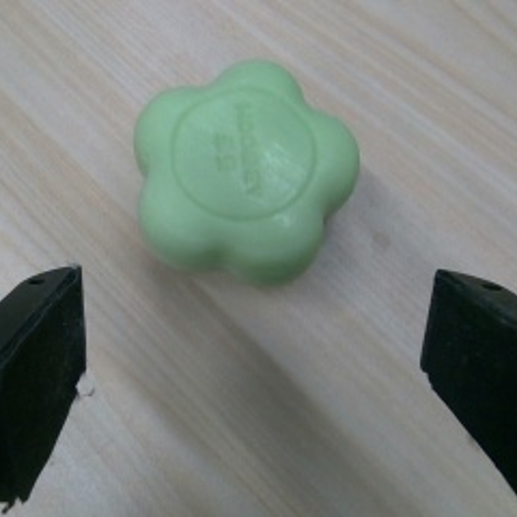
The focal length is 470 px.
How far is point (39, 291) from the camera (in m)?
0.083
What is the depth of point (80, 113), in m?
0.166
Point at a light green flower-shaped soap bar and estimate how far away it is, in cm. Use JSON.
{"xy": [248, 158], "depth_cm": 12.5}
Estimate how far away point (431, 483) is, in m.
0.139
